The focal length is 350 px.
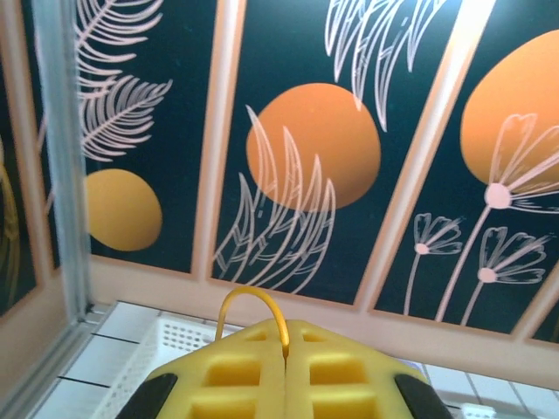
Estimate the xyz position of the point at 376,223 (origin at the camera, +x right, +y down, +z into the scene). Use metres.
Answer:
(0.184, 0.023, 0.647)

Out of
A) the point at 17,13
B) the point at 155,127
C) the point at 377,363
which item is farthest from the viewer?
the point at 155,127

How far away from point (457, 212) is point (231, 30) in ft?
1.623

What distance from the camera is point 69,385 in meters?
0.580

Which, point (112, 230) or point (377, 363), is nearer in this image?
point (377, 363)

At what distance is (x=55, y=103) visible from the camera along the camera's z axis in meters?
0.556

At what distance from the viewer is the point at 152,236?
692 millimetres

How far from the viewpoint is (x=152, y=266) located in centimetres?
72.4

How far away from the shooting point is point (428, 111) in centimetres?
55.3

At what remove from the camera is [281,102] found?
0.564 meters

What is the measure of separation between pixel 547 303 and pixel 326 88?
62.6cm

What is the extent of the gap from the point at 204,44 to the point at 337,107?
231 millimetres

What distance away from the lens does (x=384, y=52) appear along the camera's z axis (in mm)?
521

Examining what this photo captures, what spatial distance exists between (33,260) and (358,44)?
651 mm

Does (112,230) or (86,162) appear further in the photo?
(112,230)

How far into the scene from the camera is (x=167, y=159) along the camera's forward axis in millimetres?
619

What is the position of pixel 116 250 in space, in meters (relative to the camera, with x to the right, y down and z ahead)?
(-0.335, 0.082, 0.714)

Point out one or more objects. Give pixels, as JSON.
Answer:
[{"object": "yellow cable", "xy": [251, 291]}]
